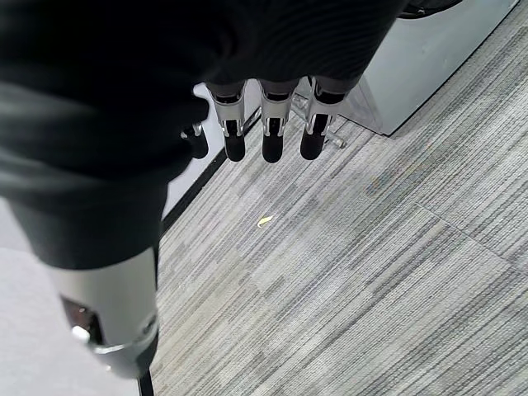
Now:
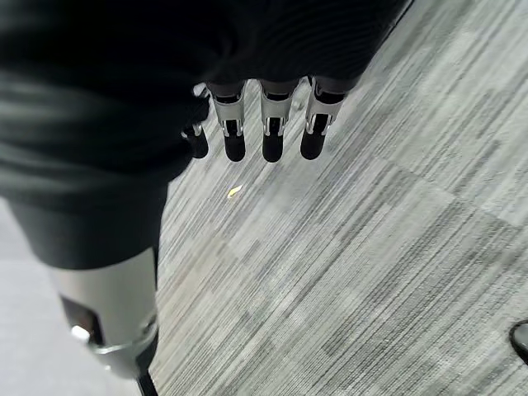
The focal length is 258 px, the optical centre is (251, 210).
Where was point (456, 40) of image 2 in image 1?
[521, 95]
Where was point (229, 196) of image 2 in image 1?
[259, 225]
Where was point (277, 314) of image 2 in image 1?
[294, 362]
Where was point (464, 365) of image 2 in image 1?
out of view
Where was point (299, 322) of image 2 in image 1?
[316, 375]
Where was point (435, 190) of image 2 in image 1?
[487, 253]
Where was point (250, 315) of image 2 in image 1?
[264, 356]
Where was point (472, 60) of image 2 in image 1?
out of view
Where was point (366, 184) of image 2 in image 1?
[408, 235]
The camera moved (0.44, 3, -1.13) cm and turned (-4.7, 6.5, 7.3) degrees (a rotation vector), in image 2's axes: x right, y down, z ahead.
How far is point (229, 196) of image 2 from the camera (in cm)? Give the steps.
In image 1: (259, 225)
Lens distortion: small
Corrected for the turn = (259, 225) rotated by (4.7, -6.5, -7.3) degrees = (230, 205)
Shift in y = 205 − 196 = 9 px, too small to triangulate
Estimated depth ≈ 88.2 cm
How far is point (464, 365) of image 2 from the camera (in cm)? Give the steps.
In image 1: out of view, so can't triangulate
Estimated depth ≈ 47.7 cm
